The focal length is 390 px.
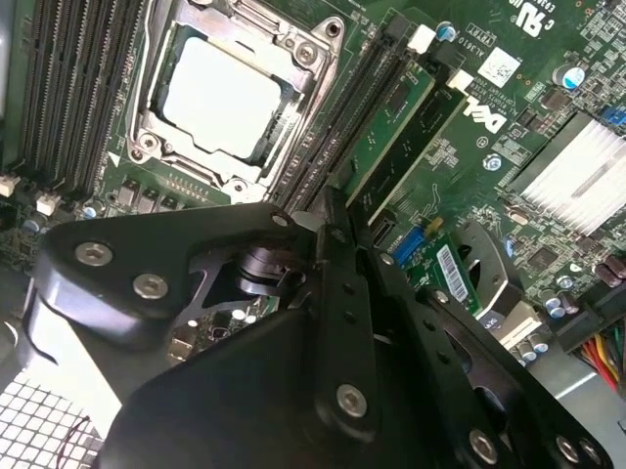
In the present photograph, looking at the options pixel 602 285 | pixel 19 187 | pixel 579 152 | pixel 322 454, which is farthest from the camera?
pixel 602 285

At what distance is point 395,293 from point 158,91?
133 millimetres

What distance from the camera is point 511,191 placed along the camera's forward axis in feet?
0.61

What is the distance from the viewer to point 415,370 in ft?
0.27

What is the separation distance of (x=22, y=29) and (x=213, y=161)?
9.4 centimetres

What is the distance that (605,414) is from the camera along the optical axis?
19.8 cm

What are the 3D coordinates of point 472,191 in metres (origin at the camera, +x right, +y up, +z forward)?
(0.079, 0.020, 0.189)

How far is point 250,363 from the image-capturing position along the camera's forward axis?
0.235 ft

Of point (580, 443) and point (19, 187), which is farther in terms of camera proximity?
point (19, 187)

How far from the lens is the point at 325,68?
16.1 cm

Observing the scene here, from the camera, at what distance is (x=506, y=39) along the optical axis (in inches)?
6.01

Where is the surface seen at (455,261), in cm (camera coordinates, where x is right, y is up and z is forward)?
(6.0, -1.2, 16.1)

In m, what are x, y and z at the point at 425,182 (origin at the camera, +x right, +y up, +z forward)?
(0.055, 0.024, 0.188)

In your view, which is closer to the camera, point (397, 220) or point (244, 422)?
point (244, 422)

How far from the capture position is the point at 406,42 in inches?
5.59

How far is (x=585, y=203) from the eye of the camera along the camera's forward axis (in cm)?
17.3

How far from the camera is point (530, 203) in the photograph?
0.621 ft

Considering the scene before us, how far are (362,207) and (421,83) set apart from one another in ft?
0.17

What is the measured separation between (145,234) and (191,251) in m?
0.01

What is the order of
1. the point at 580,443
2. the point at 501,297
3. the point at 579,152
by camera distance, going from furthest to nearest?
the point at 579,152 > the point at 501,297 > the point at 580,443

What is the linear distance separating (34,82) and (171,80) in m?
0.07

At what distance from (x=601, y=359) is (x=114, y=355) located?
22.8 centimetres

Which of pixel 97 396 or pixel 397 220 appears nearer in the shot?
pixel 97 396
